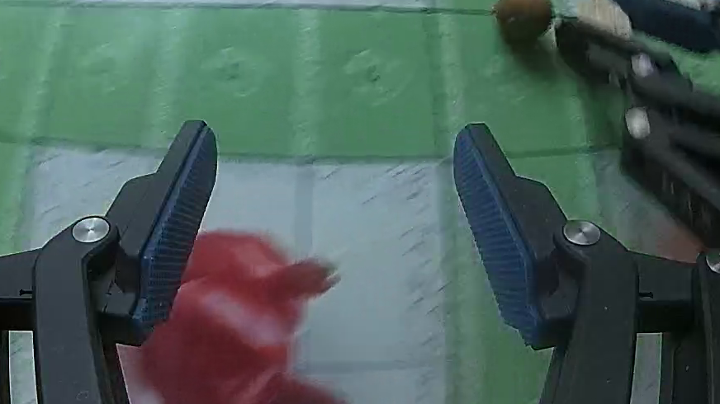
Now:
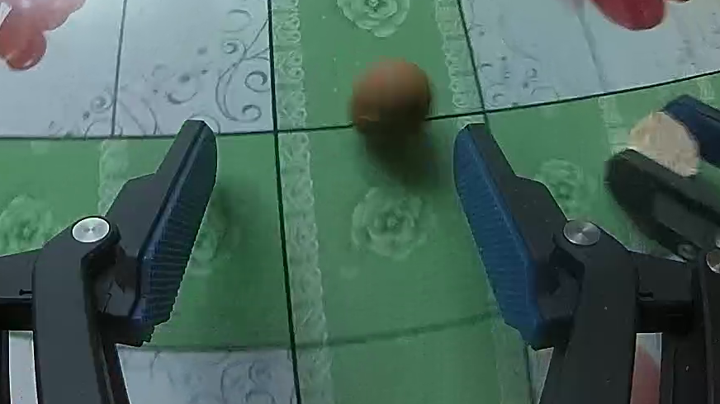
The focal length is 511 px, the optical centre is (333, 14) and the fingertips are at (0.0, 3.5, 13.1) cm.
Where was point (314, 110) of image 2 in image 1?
[458, 0]
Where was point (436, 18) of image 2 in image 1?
out of view
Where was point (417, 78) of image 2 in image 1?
out of view
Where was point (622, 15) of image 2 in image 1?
out of view
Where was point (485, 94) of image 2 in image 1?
[567, 4]
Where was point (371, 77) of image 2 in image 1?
out of view
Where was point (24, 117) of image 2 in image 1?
out of view
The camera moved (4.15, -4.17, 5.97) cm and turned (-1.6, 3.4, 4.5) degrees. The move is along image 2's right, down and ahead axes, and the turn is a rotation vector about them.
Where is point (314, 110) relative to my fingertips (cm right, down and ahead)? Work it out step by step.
Match in image 1: (458, 0)
Lens distortion: small
With the camera's turn undone = (458, 0) rotated by (1.6, -3.4, -4.5) degrees = (424, -22)
Disparity in y = -22 - 110 = -132 px
Pixels from centre = -22 - 14 = -36 px
Depth = (focal length * move down - pixels from centre * move ahead) / disparity = (511 * (-4.17) - (-36) * 5.97) / (-132) = (-2130.87 - (-214.92)) / (-132) = -1915.95 / (-132) = 14.5 cm
Right of the camera = (x - centre x) * depth / focal length = (314 - 333) * 14.5 / 511 = -0.5 cm
Down from the camera = (y - centre y) * depth / focal length = (110 - 14) * 14.5 / 511 = 2.7 cm
Offset = (right, down, depth) - fingertips = (-0.5, 2.7, 14.5) - (0.0, 3.5, 13.1) = (-0.5, -0.8, 1.4) cm
Between the fingers? no
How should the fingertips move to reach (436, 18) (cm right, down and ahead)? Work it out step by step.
Match in image 1: out of view, so can't triangulate
Estimated depth ≈ 16.1 cm
Right of the camera = (x - centre x) * depth / focal length = (436 - 333) * 16.1 / 511 = 3.2 cm
Down from the camera = (y - centre y) * depth / focal length = (18 - 14) * 16.1 / 511 = 0.1 cm
Offset = (right, down, depth) - fingertips = (3.2, 0.1, 16.1) - (0.0, 3.5, 13.1) = (3.2, -3.4, 3.0) cm
Between the fingers? no
